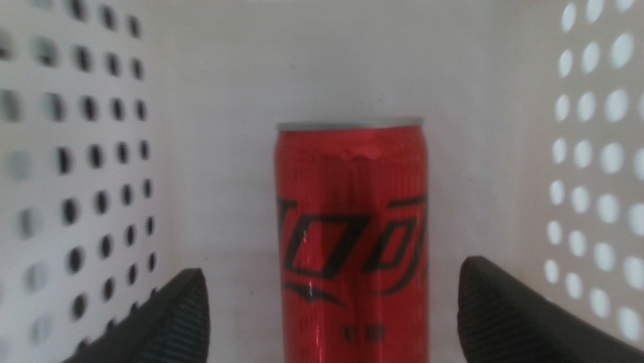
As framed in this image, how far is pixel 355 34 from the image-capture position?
19.0 cm

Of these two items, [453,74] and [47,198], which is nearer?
[47,198]

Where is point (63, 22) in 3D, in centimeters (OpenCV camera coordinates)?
(-7.9, -4.8, 13.7)

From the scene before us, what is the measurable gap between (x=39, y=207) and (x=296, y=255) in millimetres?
77

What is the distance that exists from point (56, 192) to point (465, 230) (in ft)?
0.506

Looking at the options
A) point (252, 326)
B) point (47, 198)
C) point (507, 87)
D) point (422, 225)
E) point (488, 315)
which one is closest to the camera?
point (488, 315)

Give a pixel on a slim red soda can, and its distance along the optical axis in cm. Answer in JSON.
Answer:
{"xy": [351, 242], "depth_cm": 14.9}

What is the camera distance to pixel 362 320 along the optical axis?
0.497 ft

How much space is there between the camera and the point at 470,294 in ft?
0.363

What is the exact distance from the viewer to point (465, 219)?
0.648 ft

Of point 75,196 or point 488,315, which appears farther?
point 75,196

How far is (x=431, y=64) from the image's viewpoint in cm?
18.8

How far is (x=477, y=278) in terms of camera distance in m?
0.105

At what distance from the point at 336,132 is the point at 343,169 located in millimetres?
13

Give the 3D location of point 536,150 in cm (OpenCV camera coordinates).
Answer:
(8.3, -1.3, 18.1)

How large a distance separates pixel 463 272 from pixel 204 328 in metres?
0.066

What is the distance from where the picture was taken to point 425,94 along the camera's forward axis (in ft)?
0.623

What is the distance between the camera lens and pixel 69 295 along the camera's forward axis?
139 mm
